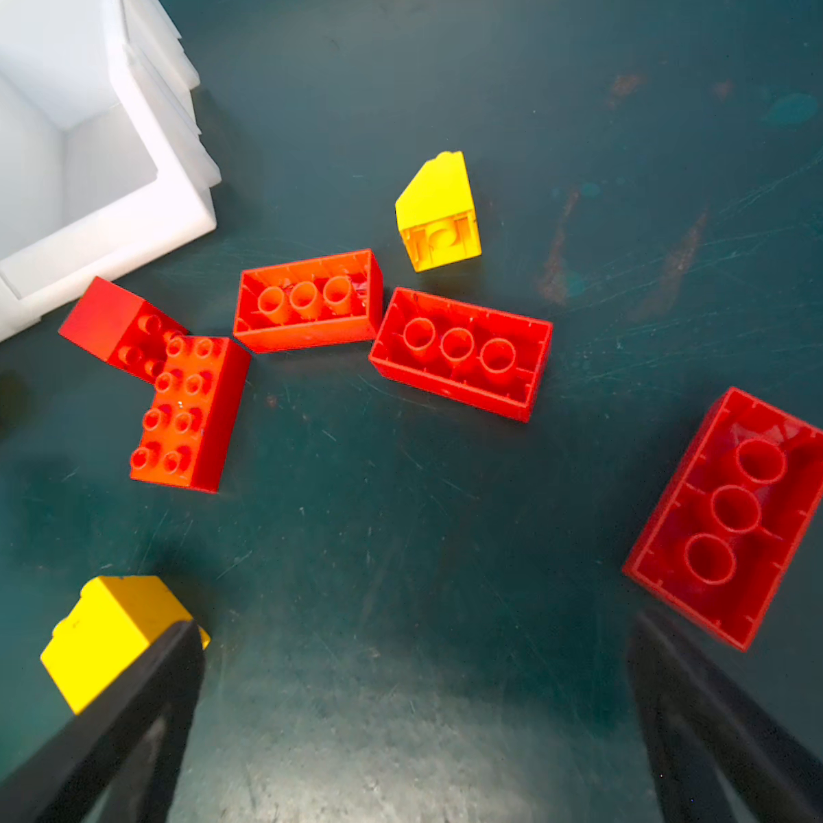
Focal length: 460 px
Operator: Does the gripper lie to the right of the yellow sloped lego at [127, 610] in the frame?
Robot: yes
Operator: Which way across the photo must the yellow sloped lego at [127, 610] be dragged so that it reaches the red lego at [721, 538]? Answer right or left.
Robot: right
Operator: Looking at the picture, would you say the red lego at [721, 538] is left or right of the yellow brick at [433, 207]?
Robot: right
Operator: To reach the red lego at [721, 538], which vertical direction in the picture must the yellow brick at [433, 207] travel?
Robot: down
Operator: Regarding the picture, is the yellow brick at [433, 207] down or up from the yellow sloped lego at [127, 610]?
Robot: up
